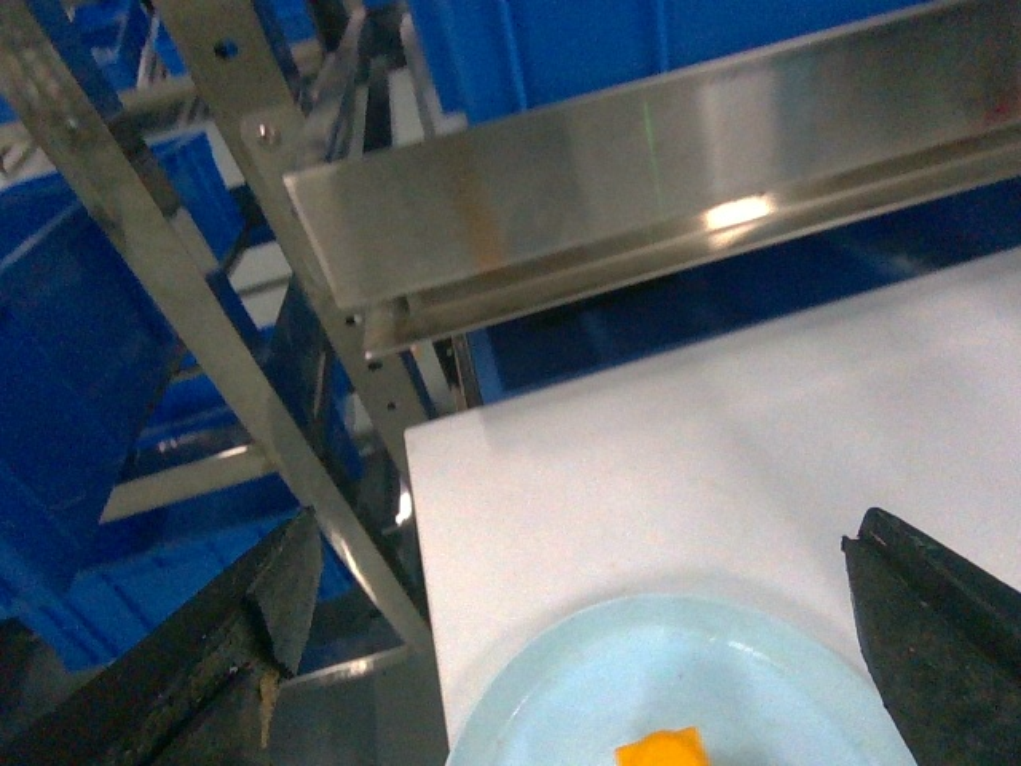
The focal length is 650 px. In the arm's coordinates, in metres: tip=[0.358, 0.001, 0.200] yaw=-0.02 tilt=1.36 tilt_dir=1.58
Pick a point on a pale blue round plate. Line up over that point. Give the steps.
Pale blue round plate: at (560, 687)
Going straight down, the gripper lands: below the image
Gap right in the image ≈ -0.029 m
Gap up in the image ≈ 0.061 m
Image right, in the arm's axes = (cos(yaw), sin(yaw)) = (cos(-0.02), sin(-0.02)) = (1.000, -0.020)
Image up, in the arm's axes = (-sin(yaw), cos(yaw)) = (0.020, 1.000)
Move = gap right × image right + gap up × image up = -0.029 × (1.000, -0.020) + 0.061 × (0.020, 1.000) = (-0.028, 0.062) m
New position = tip + move = (0.358, 0.001) + (-0.028, 0.062) = (0.330, 0.063) m
Length of the move = √((-0.028)² + 0.062²) = 0.068 m
Lined up to begin with (within 0.02 m)? 0.068 ≥ 0.02, so no
